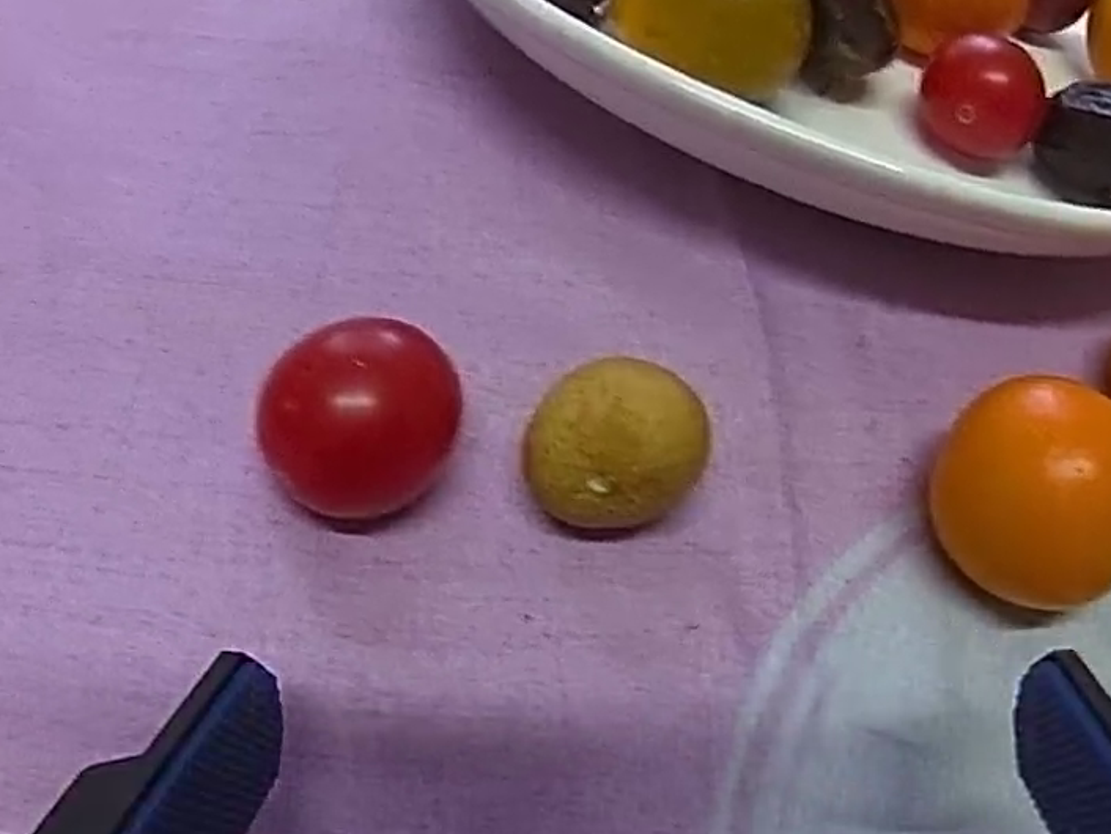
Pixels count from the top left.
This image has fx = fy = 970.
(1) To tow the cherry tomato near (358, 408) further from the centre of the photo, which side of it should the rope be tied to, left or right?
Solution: left
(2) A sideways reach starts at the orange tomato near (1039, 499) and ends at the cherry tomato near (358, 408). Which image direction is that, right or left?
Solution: left
